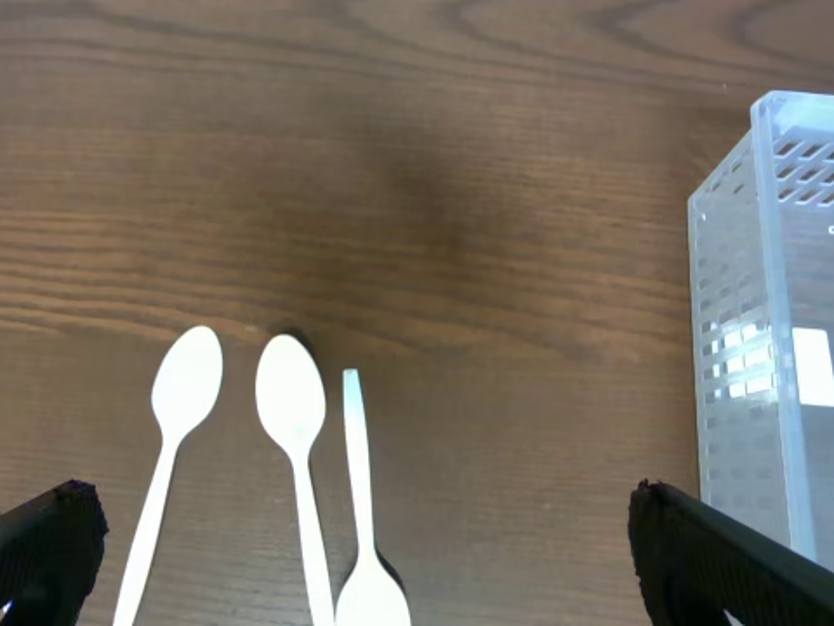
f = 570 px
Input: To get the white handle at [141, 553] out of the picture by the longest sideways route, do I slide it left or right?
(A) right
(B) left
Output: A
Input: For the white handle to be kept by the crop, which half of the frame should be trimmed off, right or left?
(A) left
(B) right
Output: B
